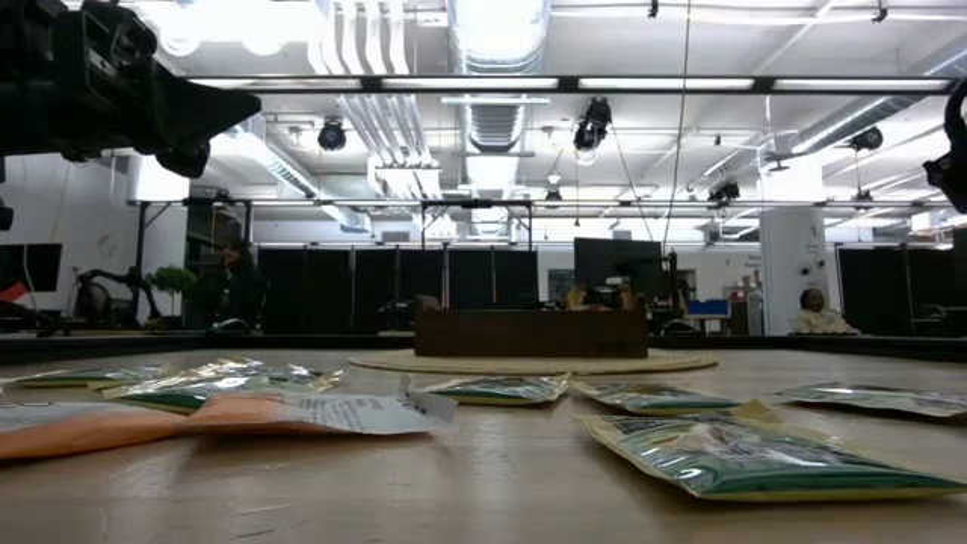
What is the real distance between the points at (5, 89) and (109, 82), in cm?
9.7
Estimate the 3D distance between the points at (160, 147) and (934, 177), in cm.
54.3
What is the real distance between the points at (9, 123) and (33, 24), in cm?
8.6
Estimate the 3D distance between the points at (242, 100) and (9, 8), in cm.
17.8
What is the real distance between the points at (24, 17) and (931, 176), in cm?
62.7
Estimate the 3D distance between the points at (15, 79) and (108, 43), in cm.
9.6
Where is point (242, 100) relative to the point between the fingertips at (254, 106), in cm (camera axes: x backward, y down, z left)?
0.7, -0.3, 0.7
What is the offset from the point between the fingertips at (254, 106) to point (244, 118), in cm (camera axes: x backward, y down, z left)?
-0.2, 1.0, 1.0
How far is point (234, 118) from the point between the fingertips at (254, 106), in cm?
1.9
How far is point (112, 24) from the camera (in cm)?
38.3
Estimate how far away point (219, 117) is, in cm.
39.9
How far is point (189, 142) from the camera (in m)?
0.413
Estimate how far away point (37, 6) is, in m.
0.392
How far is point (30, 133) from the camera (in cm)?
37.5
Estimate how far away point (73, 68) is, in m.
0.311
